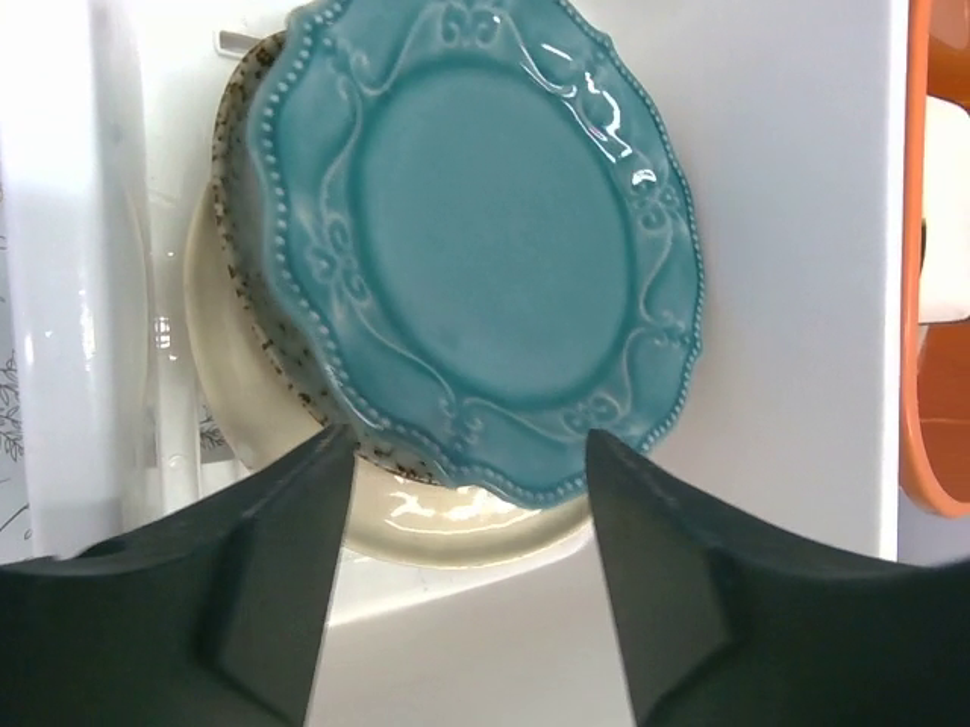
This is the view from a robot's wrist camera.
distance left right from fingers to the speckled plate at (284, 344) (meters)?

0.055 m to the left

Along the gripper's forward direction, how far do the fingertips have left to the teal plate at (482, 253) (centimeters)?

9.0 cm

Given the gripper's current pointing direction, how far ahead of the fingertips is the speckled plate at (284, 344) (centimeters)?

3.5 cm

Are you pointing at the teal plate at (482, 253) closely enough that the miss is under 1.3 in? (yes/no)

yes

